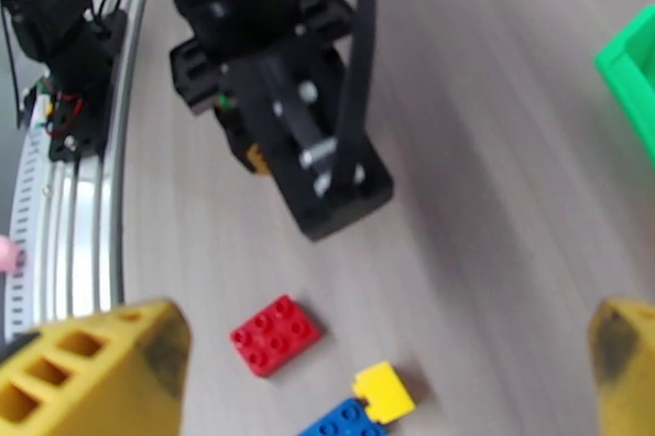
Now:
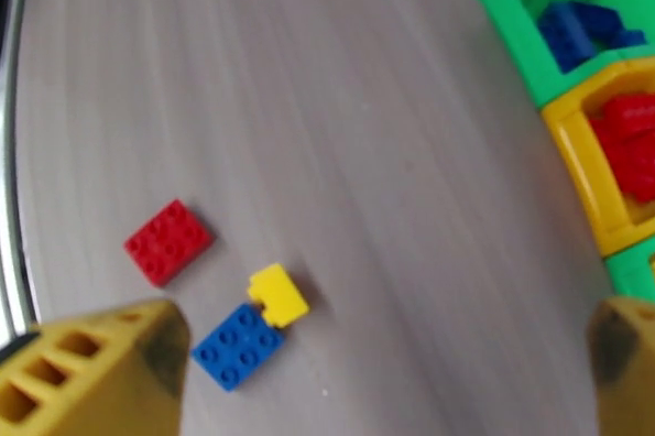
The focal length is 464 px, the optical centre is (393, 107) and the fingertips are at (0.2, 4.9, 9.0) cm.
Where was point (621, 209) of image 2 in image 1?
out of view
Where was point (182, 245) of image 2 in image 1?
[289, 339]
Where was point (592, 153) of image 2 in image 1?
out of view
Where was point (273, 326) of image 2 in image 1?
[376, 422]
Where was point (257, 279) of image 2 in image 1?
[362, 376]
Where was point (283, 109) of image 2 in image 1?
[399, 205]
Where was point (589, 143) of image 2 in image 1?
out of view
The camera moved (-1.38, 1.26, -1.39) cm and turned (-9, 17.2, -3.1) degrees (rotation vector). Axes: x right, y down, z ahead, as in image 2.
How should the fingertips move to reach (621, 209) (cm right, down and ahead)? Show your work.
Same point in image 1: out of view, so can't triangulate
Depth ≈ 28.7 cm
Right of the camera ≈ 15.9 cm
Down from the camera ≈ 7.2 cm
From the fingertips = (right, down, depth) − fingertips = (15.9, 7.2, 28.7) − (0.2, 4.9, 9.0) = (15.7, 2.3, 19.7) cm
Between the fingers? no
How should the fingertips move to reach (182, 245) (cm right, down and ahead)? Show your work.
Same point in image 1: (289, 339)
Lens distortion: too large to triangulate
Depth ≈ 23.6 cm
Right of the camera ≈ -12.2 cm
Down from the camera ≈ 7.9 cm
From the fingertips = (right, down, depth) − fingertips = (-12.2, 7.9, 23.6) − (0.2, 4.9, 9.0) = (-12.4, 3.0, 14.6) cm
Between the fingers? no
